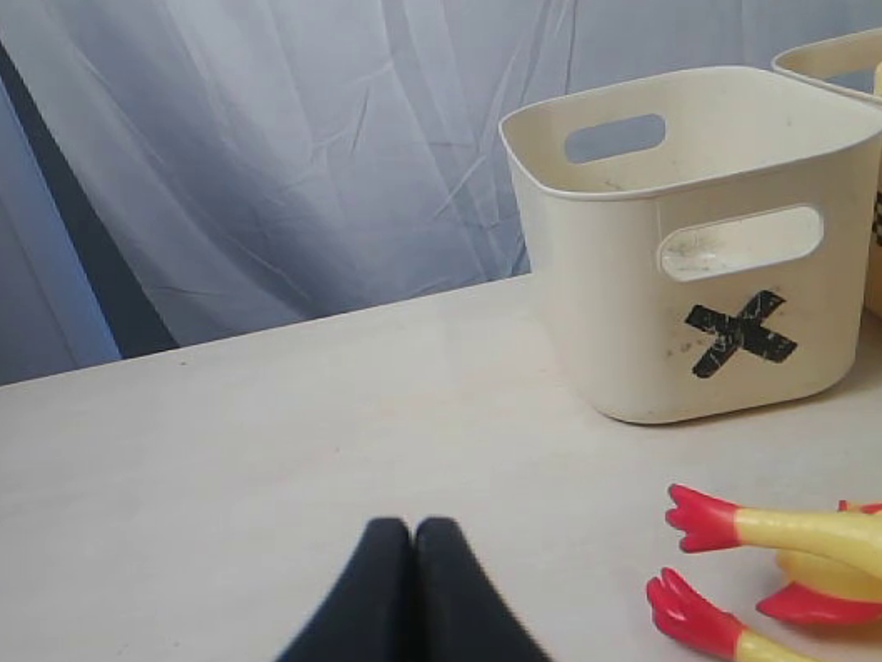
Q: how far away is the red feet @ (684, 614) from the camera in this shot
Give it in centimetres. Digits only.
A: 32.3
Q: Give the two-axis move, ignoring depth, that centers the gripper on the red feet @ (684, 614). Give it in centimetres. Digits only. Use signs: + is right and down.
A: (10.7, 13.6)
